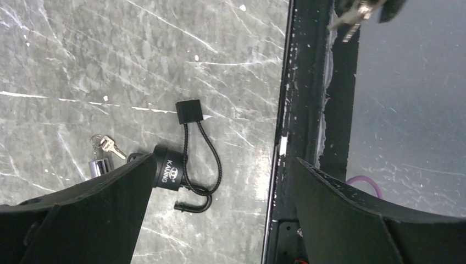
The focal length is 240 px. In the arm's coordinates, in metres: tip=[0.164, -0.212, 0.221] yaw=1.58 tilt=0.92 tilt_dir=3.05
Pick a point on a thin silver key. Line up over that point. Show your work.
Thin silver key: pixel (358, 14)
Going straight down, the gripper lands at: (209, 148)
Error right in the image ~ 0.057 m
Error up in the image ~ 0.072 m
Image right, in the arm's axes = (cos(yaw), sin(yaw)) = (cos(1.58), sin(1.58)) = (-0.009, 1.000)
Image up, in the arm's axes = (-sin(yaw), cos(yaw)) = (-1.000, -0.009)
Move = error right * image right + error up * image up = 0.057 * (-0.009, 1.000) + 0.072 * (-1.000, -0.009) = (-0.073, 0.056) m
New position = tip + move = (0.164, -0.212) + (-0.073, 0.056) = (0.091, -0.156) m
Distance to move = sqrt((-0.073)**2 + 0.056**2) = 0.092 m
Already lined up (within 0.02 m)? 0.092 >= 0.02, so no
